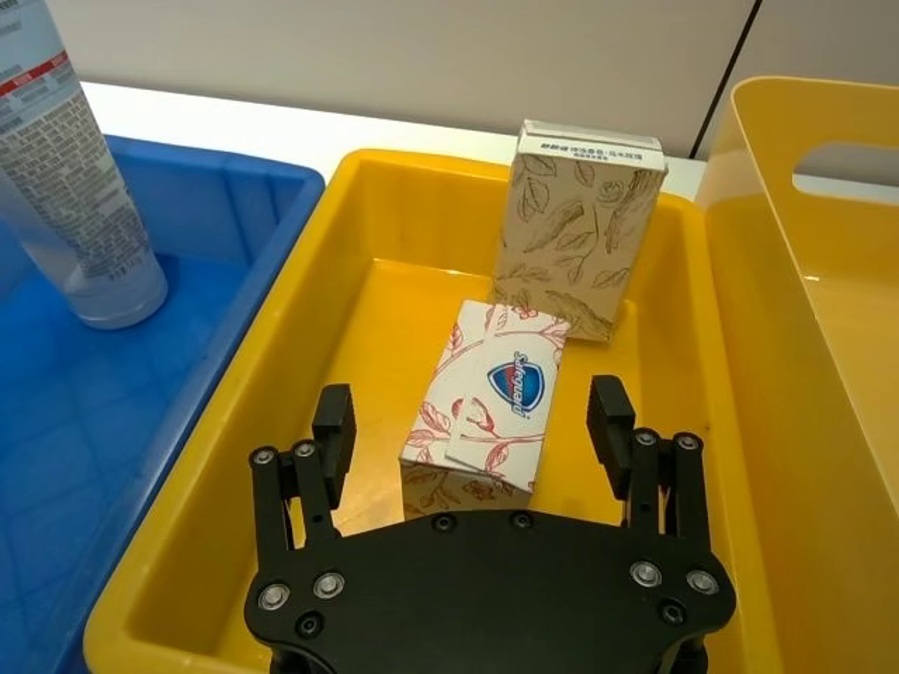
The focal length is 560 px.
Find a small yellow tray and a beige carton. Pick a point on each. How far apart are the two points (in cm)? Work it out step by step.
Small yellow tray: pixel (315, 323), depth ~ 25.0 cm
Beige carton: pixel (578, 230), depth ~ 24.8 cm
Gap across the image ~ 12.5 cm
Depth gap = 25.0 - 24.8 = 0.2 cm
Straight-line distance = sqrt(gap across the image**2 + depth gap**2) = sqrt(12.5**2 + 0.2**2) = 12.5 cm
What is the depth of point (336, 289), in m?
0.273
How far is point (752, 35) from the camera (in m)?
0.369
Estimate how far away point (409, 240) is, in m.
0.316
